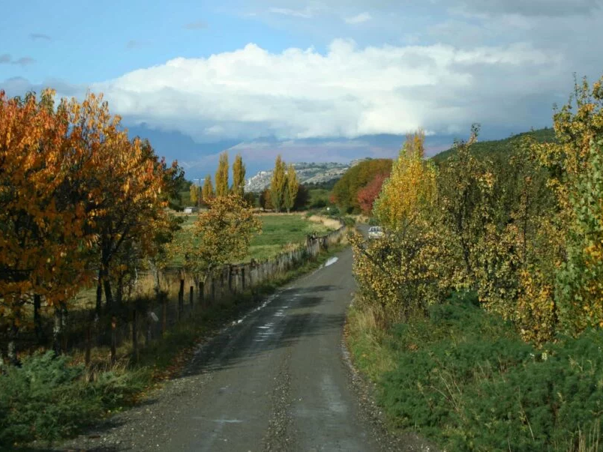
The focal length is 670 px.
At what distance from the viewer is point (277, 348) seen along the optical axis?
745 inches

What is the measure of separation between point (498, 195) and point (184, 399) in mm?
9091

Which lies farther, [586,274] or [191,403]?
[191,403]

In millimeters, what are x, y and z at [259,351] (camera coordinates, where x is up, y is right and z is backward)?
(-3455, -1145, -18606)

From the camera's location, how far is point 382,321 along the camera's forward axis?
63.7 feet

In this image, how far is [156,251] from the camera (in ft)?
67.5

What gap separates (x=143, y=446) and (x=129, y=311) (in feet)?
49.6

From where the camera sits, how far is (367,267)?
65.2ft

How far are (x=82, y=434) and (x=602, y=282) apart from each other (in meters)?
8.30

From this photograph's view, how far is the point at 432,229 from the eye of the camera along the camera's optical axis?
59.5 feet

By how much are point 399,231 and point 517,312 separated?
753cm

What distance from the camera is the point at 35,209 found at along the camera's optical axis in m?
14.1

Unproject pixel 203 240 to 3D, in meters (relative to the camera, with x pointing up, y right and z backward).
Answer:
(-0.66, -4.31, -29.82)

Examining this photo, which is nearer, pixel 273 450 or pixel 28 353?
pixel 273 450

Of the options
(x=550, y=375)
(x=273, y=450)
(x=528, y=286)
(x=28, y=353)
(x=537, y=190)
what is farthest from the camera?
(x=28, y=353)

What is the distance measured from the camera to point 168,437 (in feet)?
34.8

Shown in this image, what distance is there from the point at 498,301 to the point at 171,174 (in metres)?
14.9

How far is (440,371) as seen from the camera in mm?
10952

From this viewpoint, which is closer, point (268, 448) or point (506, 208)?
point (268, 448)

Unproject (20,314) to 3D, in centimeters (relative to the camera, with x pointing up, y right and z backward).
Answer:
(-190, -602, -1463)

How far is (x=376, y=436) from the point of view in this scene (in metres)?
10.6

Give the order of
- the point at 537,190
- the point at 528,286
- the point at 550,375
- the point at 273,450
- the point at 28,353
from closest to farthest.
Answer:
the point at 550,375, the point at 273,450, the point at 528,286, the point at 537,190, the point at 28,353

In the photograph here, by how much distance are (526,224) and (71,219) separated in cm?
987
